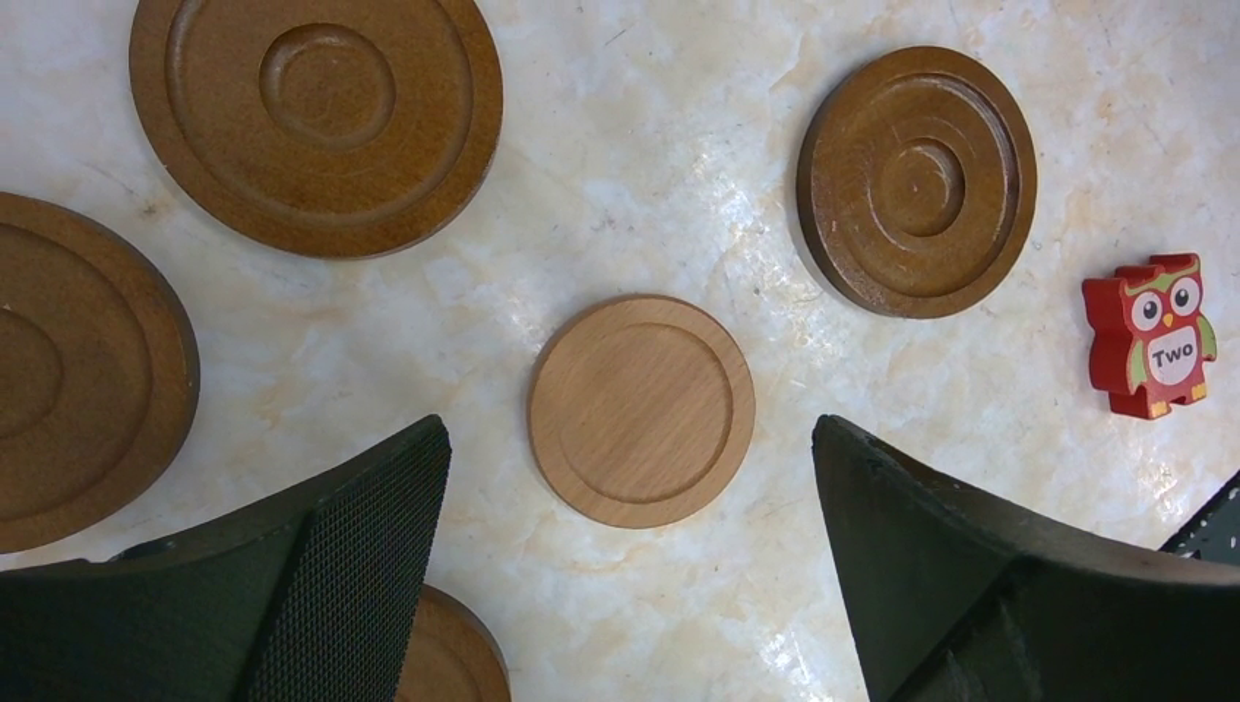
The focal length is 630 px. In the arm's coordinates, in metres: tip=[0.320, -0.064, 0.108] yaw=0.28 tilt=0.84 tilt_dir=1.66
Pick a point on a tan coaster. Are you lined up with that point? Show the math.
Tan coaster: pixel (644, 386)
Spot straight below the gripper: (581, 392)
Gap right in the picture ≈ 0.024 m
Gap up in the picture ≈ 0.001 m
Picture right, in the arm's axes = (cos(yaw), sin(yaw)) = (cos(0.28), sin(0.28)) = (0.961, 0.276)
Picture up, in the arm's axes = (-sin(yaw), cos(yaw)) = (-0.276, 0.961)
Move = gap right · picture right + gap up · picture up = 0.024 · (0.961, 0.276) + 0.001 · (-0.276, 0.961) = (0.023, 0.008) m
Goal = tip + move = (0.320, -0.064) + (0.023, 0.008) = (0.343, -0.056) m
Distance to move = √(0.023² + 0.008²) = 0.024 m
Lined up (within 0.02 m)? 0.024 ≥ 0.02, so no
